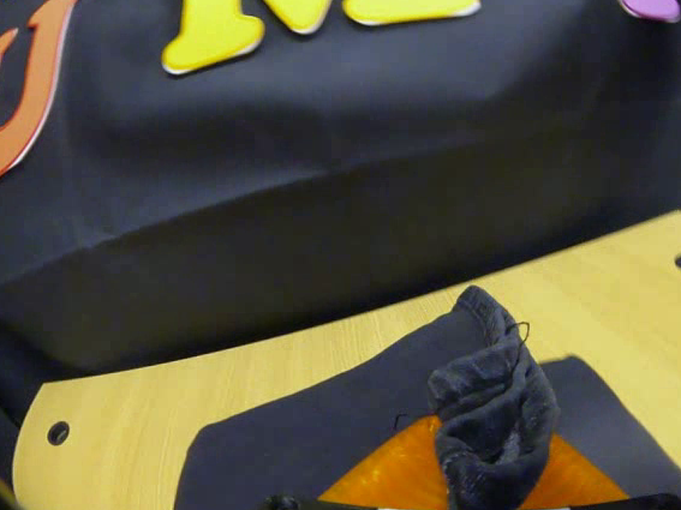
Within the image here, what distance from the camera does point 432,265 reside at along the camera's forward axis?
0.446 m

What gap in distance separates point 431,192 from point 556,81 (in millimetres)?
222

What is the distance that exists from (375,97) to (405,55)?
0.197 ft

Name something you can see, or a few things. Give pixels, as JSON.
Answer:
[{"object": "jeans", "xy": [491, 413]}]

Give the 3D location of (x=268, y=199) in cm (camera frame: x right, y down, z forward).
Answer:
(-7.7, -6.3, 39.3)

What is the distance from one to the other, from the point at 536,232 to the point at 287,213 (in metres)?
0.306

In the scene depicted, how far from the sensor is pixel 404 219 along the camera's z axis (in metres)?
0.418

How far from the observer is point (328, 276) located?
437mm

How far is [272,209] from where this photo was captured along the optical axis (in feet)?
1.303

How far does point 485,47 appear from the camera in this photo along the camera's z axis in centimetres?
34.3

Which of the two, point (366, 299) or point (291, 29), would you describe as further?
point (366, 299)

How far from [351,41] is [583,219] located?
0.393 metres

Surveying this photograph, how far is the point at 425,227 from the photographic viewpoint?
425 millimetres

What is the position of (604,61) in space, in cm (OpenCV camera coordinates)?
(31.4, -29.6, 35.1)

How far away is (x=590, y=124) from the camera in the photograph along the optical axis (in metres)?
0.387

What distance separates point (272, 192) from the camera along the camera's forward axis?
39.1 centimetres
